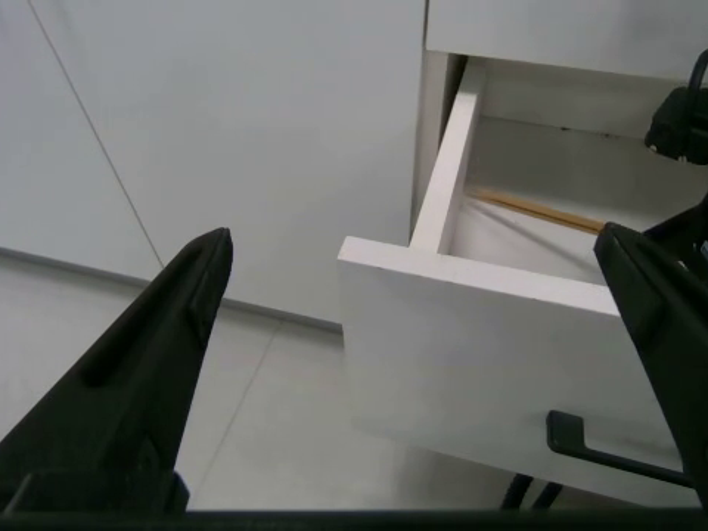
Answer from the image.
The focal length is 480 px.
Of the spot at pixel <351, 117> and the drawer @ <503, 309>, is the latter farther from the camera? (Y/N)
N
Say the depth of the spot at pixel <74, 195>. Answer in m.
0.675 meters
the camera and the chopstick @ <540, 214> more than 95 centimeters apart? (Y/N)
N
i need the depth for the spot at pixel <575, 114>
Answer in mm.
574 millimeters
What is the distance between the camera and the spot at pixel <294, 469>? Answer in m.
0.695 meters
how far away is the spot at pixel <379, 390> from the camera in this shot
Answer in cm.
33.1 centimeters
